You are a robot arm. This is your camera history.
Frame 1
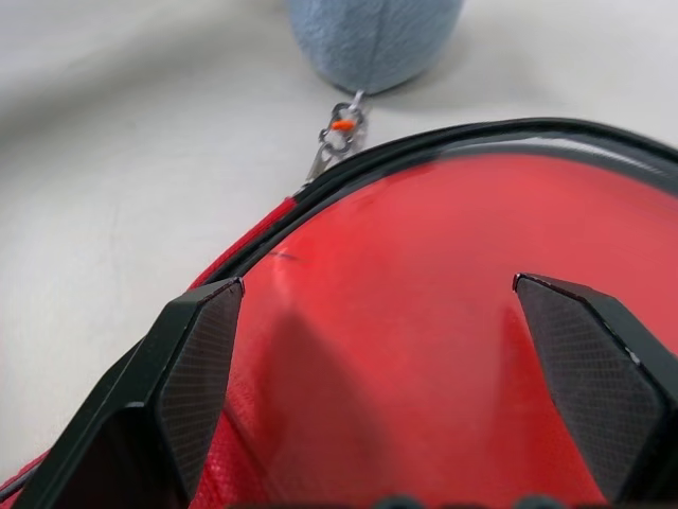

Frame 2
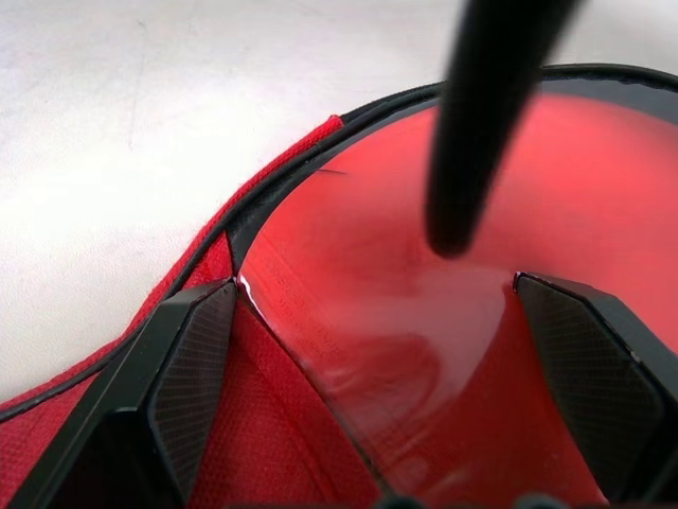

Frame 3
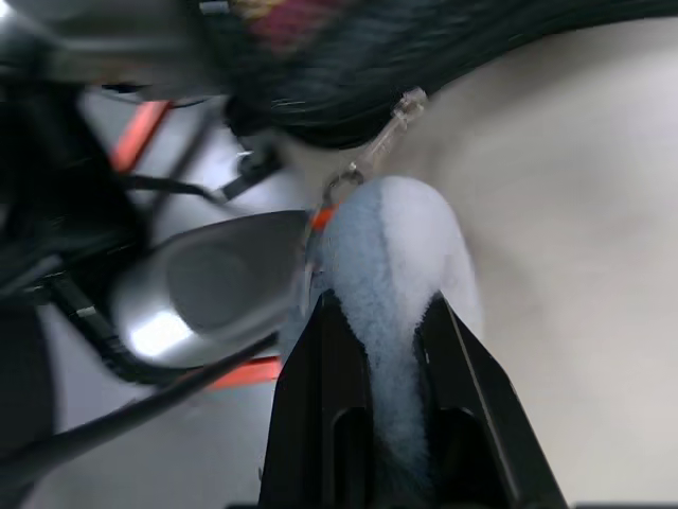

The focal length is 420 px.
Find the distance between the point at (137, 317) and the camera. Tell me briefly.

About 0.265 m from the camera.

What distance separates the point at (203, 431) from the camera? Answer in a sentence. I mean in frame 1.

The point at (203, 431) sits about 0.075 m away.

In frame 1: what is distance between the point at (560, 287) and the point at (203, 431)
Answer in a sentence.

I'd say 0.075 m.

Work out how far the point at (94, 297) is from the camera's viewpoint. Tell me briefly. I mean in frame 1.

0.151 m, roughly.

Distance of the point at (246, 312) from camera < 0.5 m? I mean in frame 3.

Yes.

